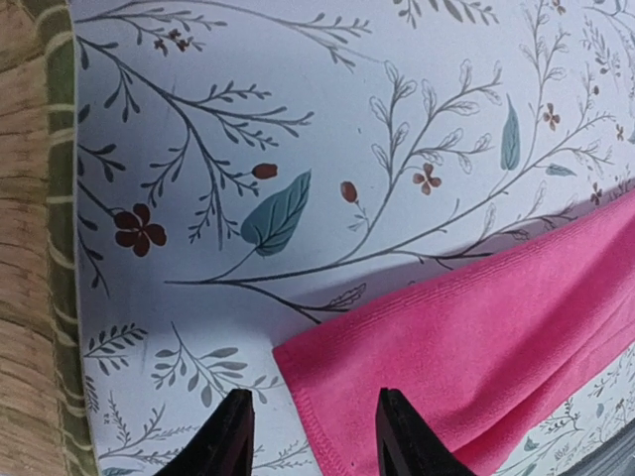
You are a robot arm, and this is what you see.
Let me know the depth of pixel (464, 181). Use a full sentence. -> The range from the camera to pixel (464, 181) is 13.1 cm.
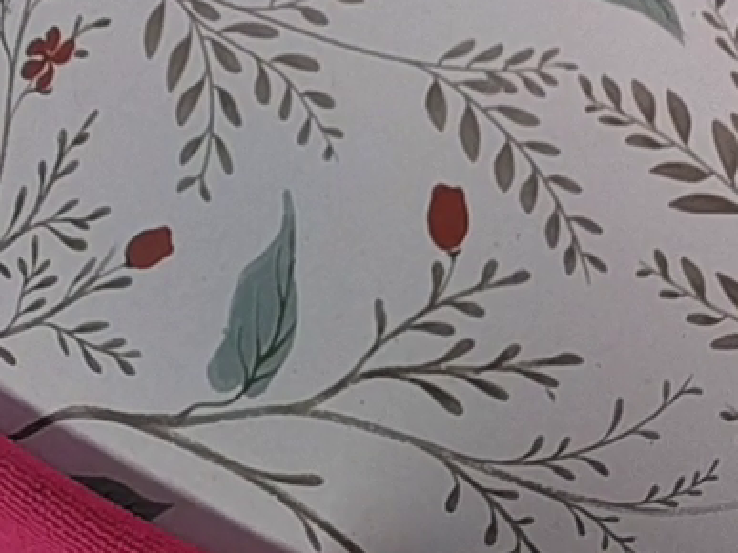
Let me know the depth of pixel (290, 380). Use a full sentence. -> The range from the camera to pixel (290, 380) is 10.0 cm.
